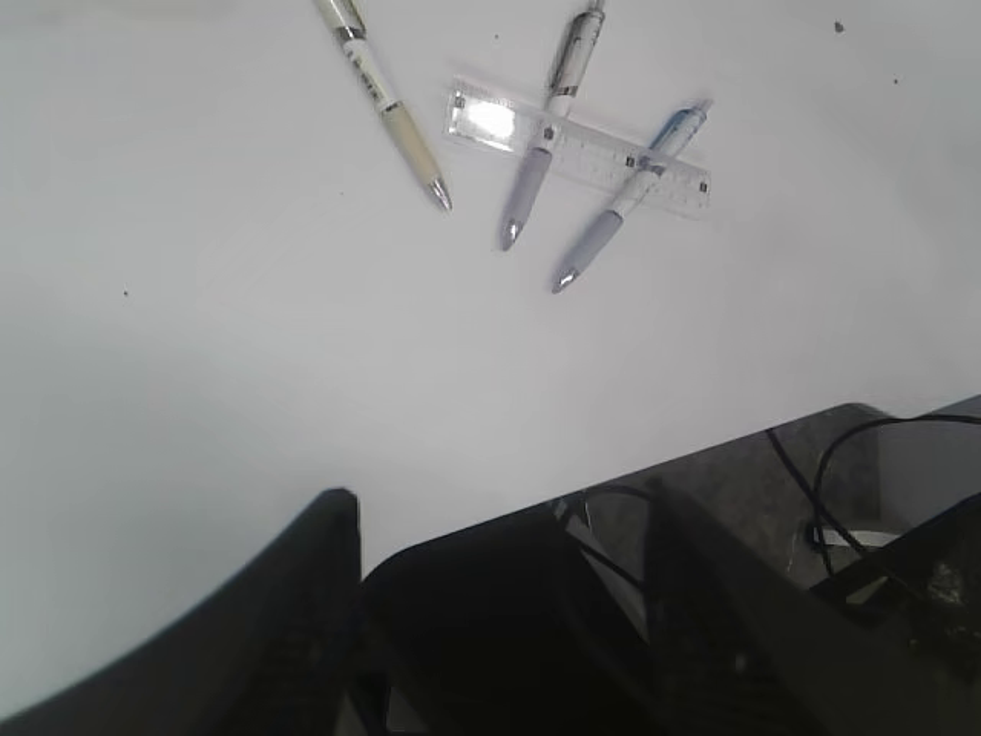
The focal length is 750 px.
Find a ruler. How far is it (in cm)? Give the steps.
Position in the image: (488, 121)
Edge pixels: (569, 179), (586, 128)
Size in the image = √((586 - 569)² + (179 - 128)²) = 54 px
Real size ≈ 2.9 cm
Depth = focal length · real size / size in the image = 750 · 2.9 / 54 = 40.3 cm
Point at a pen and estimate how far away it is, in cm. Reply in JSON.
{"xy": [356, 46], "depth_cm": 35.2}
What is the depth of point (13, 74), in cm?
30.7
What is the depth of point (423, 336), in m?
0.38
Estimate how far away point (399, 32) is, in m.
0.37
